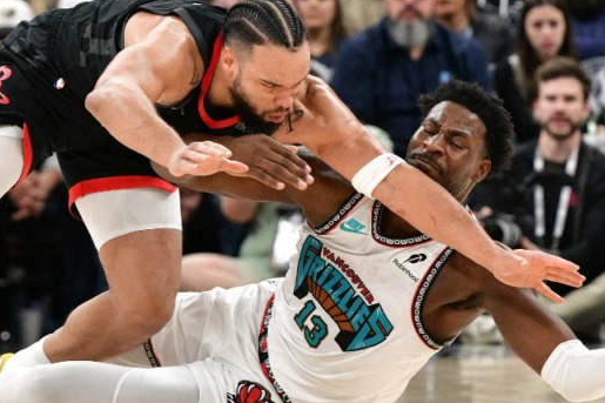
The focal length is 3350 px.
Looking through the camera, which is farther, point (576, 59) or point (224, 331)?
point (576, 59)

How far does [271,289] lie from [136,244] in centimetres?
40

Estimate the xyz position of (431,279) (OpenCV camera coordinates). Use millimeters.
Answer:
(320, 192, 8326)

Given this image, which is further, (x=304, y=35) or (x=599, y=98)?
(x=599, y=98)

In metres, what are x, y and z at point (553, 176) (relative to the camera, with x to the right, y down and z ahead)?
(1.27, -0.12, 16.92)

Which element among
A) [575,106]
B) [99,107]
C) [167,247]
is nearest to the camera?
[99,107]

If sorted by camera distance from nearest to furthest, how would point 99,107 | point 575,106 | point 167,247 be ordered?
1. point 99,107
2. point 167,247
3. point 575,106

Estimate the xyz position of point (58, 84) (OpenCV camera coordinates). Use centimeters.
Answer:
(-64, -31, 881)

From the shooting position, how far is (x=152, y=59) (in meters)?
7.96

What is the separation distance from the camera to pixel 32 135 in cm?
881

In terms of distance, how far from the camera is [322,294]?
8.43 meters

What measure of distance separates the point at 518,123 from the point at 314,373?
9772mm

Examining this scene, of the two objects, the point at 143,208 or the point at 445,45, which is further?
the point at 445,45

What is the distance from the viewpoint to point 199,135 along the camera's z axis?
28.2 ft

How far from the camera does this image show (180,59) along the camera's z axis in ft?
26.4

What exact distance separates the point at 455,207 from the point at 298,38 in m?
0.56

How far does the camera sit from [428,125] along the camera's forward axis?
8642mm

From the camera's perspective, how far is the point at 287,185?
8.25 metres

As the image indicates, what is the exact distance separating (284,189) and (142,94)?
100cm

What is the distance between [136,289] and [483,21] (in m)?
11.4

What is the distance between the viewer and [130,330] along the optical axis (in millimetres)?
8842

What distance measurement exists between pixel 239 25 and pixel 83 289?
9.16m

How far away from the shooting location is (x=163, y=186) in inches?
364
